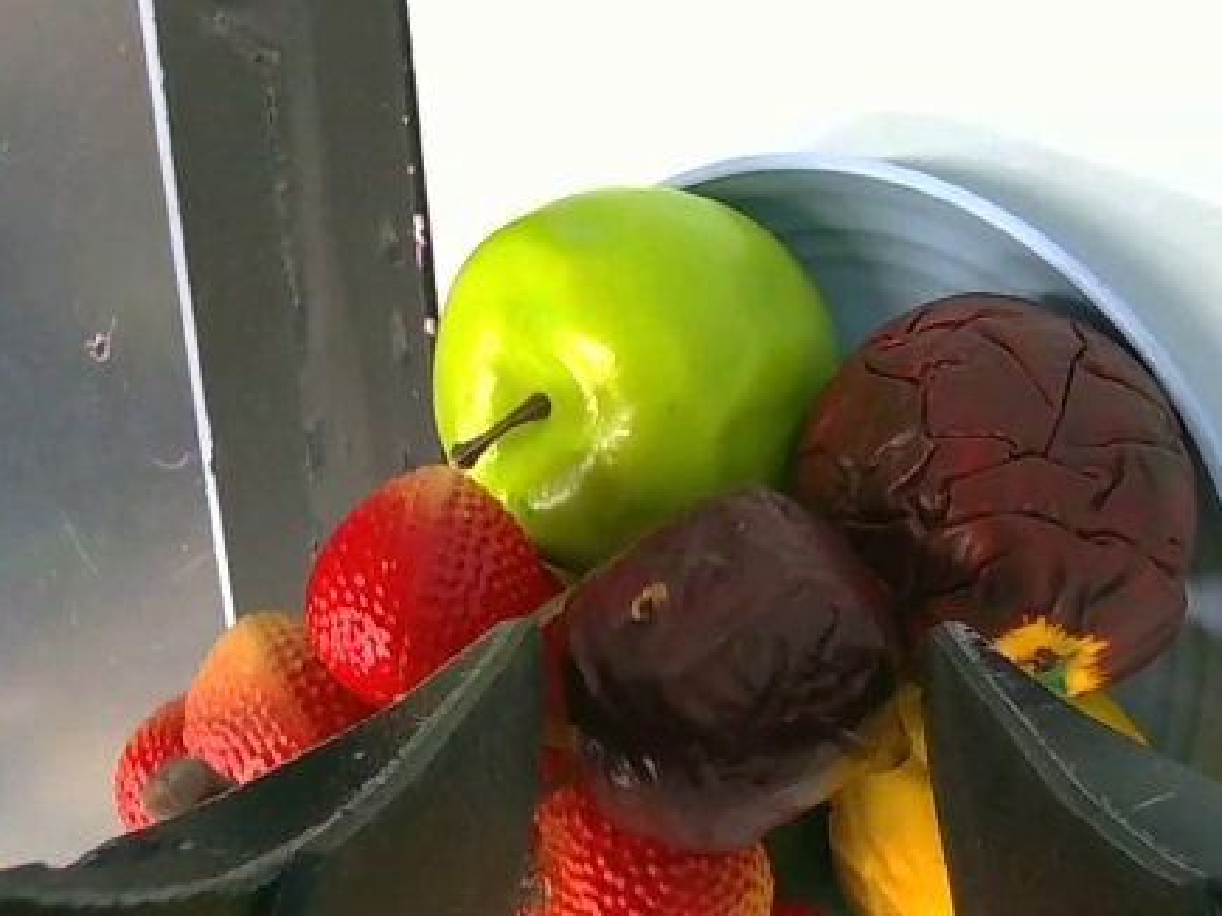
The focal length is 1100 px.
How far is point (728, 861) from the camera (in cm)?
17.0
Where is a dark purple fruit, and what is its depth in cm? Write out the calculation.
Pixel: (726, 681)
Endpoints: (580, 759), (875, 584)
Size in the image = √((875 − 580)² + (759 − 584)²) = 343 px
Real size ≈ 4.9 cm
Distance = focal length × real size / size in the image = 1100 × 4.9 / 343 = 15.7 cm
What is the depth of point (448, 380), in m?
0.218
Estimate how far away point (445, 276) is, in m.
0.315
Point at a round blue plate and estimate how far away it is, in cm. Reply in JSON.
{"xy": [959, 259], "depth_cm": 21.1}
